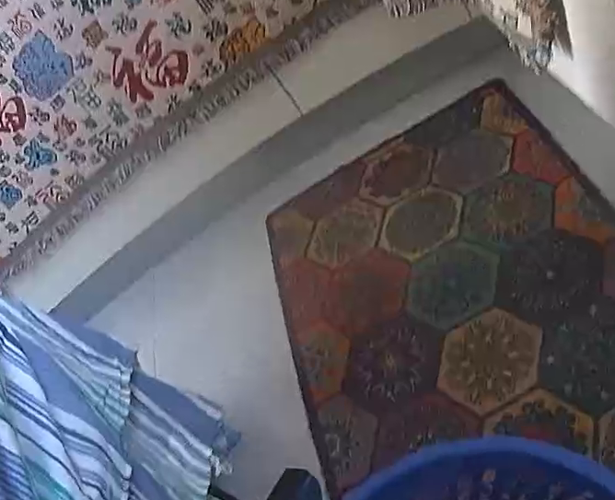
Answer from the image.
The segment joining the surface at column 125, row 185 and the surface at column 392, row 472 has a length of 74.8 cm.
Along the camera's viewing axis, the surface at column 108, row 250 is 101.5 cm out.
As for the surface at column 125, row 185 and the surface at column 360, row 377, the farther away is the surface at column 125, row 185.
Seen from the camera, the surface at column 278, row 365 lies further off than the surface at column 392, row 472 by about 44.8 cm.
